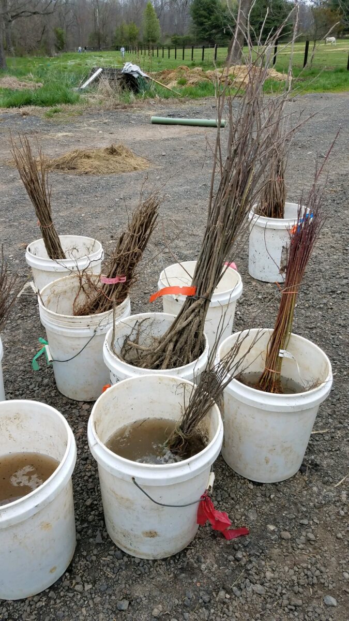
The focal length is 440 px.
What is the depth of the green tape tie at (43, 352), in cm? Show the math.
Endpoints: (44, 338), (34, 370)
Physical size ≈ 17.5 cm
Size in pixels = √((44 - 34)² + (370 - 338)²) = 34 px
Depth = focal length · physical size / size in pixels = 440 · 17.5 / 34 = 226.5 cm
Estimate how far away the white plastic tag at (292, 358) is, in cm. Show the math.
Endpoints: (280, 349), (306, 384)
Physical size ≈ 18.9 cm
Size in pixels = √((306 - 280)² + (384 - 349)²) = 44 px
Depth = focal length · physical size / size in pixels = 440 · 18.9 / 44 = 189.0 cm
